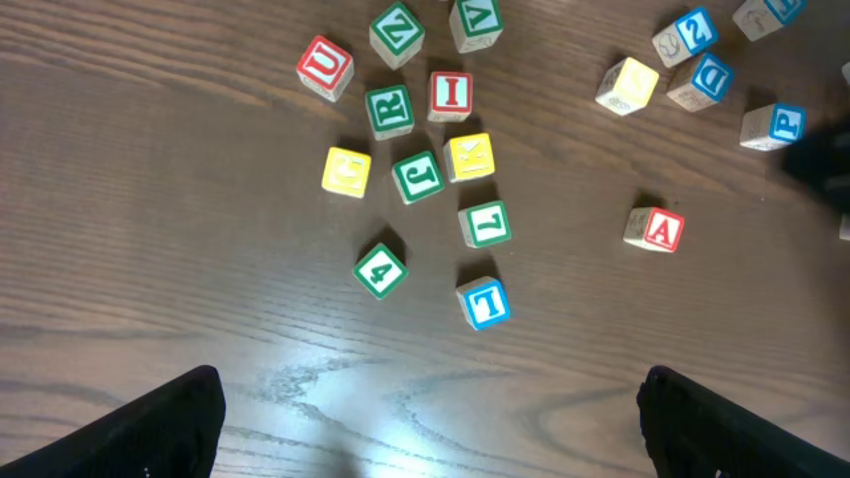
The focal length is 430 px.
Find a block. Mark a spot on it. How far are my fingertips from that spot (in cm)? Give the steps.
Where the fingertips would meet: at (423, 392), depth ≈ 9.5 cm
Block: at (654, 229), depth ≈ 34.1 cm
Forward = object depth − fingertip depth = 34.1 − 9.5 = 24.6 cm
Right of the fingertips ≈ 18.0 cm
Down from the fingertips ≈ -4.2 cm
Straight-line distance = √(forward² + right² + down²) = √(24.6² + 18.0² + (-4.2)²) = 30.8 cm
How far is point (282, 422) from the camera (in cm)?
33.7
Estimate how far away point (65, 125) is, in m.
0.312
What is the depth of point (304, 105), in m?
0.333
